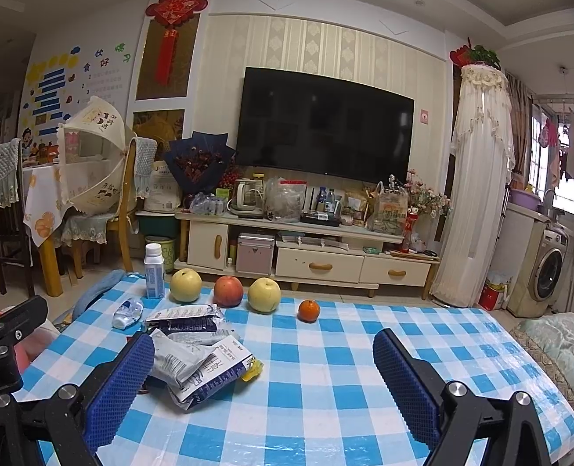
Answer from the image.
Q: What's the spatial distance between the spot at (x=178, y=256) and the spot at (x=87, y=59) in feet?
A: 6.4 feet
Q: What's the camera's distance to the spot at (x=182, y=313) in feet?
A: 1.5 feet
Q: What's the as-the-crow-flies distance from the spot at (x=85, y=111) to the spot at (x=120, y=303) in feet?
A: 4.0 feet
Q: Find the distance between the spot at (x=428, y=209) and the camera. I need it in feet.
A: 5.8 feet
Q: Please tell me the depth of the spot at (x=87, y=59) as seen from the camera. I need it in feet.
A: 4.8 feet
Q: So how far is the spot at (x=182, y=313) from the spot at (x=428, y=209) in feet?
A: 6.0 feet
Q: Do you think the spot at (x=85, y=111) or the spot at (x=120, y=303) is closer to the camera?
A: The spot at (x=120, y=303)
